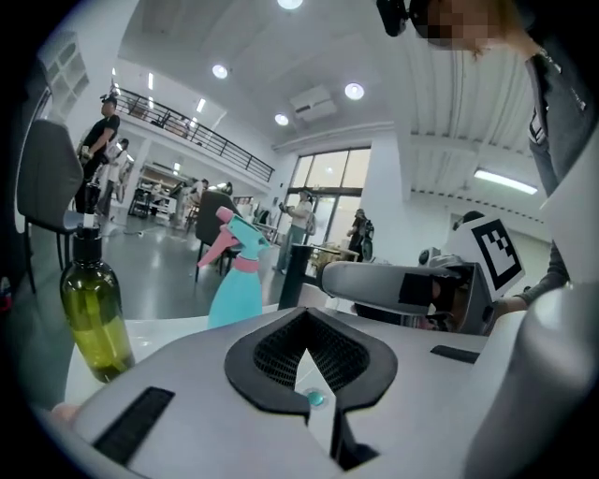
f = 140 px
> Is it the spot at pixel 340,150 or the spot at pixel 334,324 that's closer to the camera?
the spot at pixel 334,324
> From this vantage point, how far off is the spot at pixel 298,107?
approximately 3.89 m
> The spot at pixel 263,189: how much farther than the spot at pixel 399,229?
approximately 3.04 m
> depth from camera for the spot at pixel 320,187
approximately 5.13 m
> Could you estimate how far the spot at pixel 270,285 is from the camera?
approximately 1.76 m
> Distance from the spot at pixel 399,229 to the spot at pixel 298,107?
approximately 5.07 m
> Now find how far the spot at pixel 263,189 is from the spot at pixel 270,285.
approximately 5.50 m
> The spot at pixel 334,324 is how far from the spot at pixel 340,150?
approximately 6.23 m
